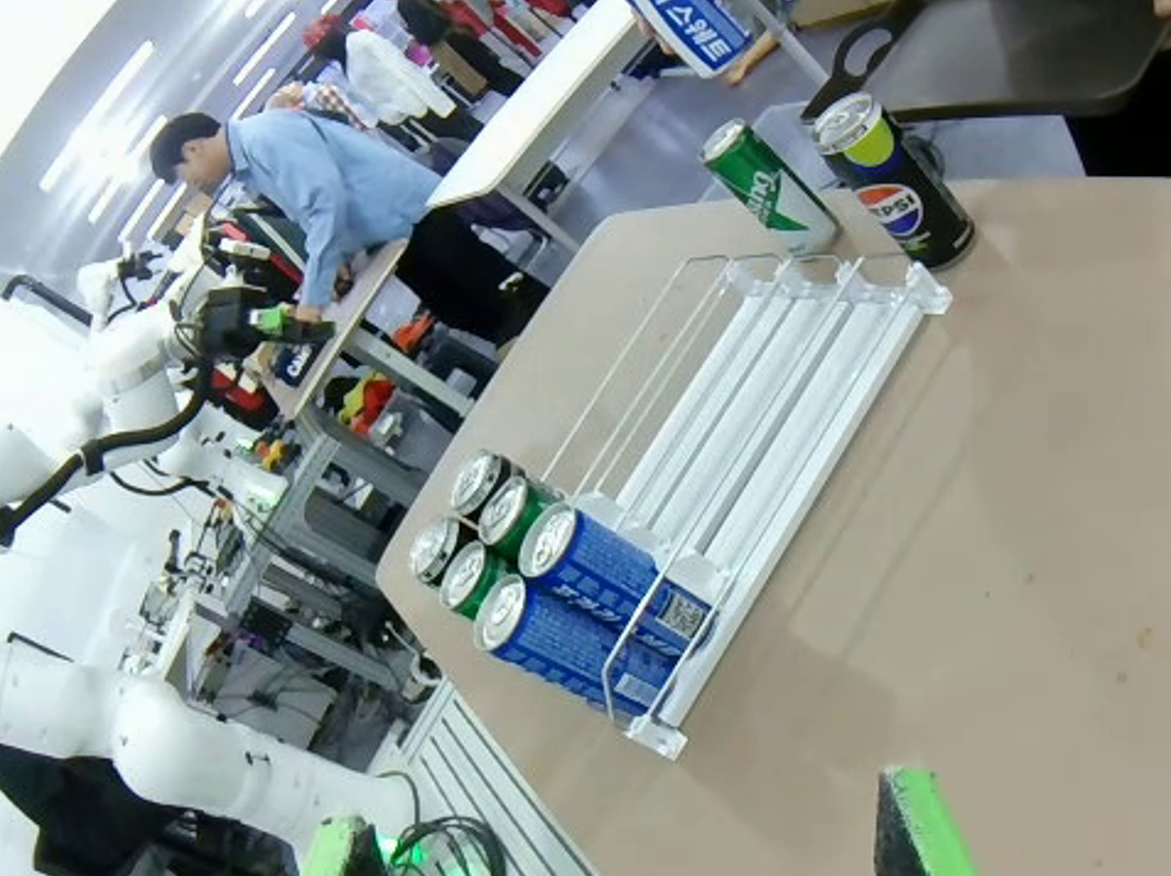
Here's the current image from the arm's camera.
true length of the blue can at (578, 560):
13 cm
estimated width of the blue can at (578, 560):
5 cm
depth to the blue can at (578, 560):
53 cm
